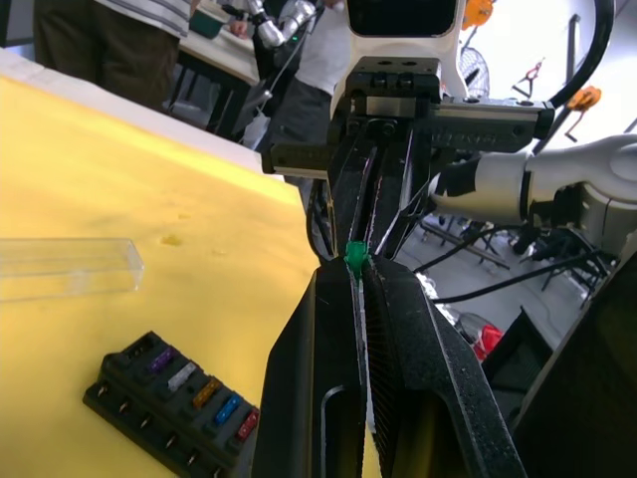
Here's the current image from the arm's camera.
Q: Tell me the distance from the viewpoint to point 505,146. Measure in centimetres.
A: 16.5 cm
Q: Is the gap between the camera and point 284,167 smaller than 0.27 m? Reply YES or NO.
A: YES
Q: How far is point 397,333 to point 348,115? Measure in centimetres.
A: 12.4 cm
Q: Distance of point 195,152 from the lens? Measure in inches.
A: 22.9 in
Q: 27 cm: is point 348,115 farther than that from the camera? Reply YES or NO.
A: NO
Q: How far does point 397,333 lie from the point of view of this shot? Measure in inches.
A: 2.6 in
